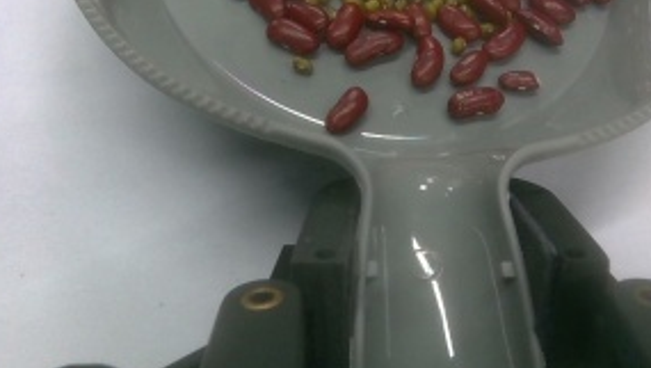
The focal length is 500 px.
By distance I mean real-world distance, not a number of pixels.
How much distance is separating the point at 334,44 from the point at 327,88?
0.01m

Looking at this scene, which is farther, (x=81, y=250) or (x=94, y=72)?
(x=94, y=72)

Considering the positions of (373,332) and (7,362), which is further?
(7,362)

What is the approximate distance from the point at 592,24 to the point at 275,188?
0.374ft

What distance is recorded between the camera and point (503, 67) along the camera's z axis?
0.14 metres

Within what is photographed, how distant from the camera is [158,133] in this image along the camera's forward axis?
0.15 m

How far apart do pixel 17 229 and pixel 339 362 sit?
0.10 metres

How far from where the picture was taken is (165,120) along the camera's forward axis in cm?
14.8

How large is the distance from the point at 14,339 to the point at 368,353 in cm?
8.8

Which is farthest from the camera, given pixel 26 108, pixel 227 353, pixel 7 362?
pixel 26 108

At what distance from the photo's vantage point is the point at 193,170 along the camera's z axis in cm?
14.1

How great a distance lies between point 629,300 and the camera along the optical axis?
0.07 m

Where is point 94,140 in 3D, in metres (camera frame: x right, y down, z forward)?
(-0.062, -0.012, 0.143)

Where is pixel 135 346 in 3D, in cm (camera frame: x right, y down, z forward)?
(-4.3, 3.8, 12.0)

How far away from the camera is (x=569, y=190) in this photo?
12.9 cm

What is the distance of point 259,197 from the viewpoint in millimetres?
137

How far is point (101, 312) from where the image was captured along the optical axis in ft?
0.40

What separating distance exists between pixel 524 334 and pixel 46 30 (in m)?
0.16

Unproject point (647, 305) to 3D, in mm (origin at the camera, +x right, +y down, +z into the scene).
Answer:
(45, 17, 64)

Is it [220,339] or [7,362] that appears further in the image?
[7,362]

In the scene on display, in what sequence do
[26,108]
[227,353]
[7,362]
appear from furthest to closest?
1. [26,108]
2. [7,362]
3. [227,353]

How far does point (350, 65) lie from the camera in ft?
0.45

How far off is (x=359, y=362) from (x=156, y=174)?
8.6 centimetres
